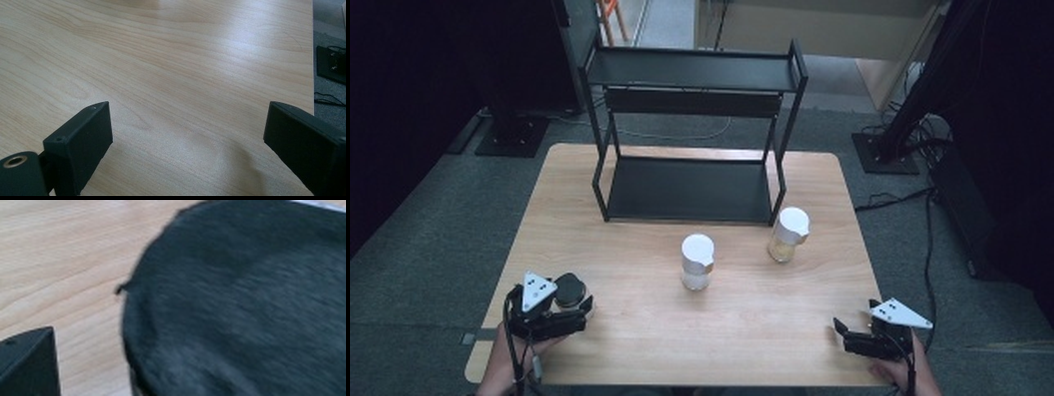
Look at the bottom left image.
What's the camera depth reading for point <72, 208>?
25.0 cm.
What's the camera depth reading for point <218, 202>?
7.7 cm.
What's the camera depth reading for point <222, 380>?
5.3 cm.
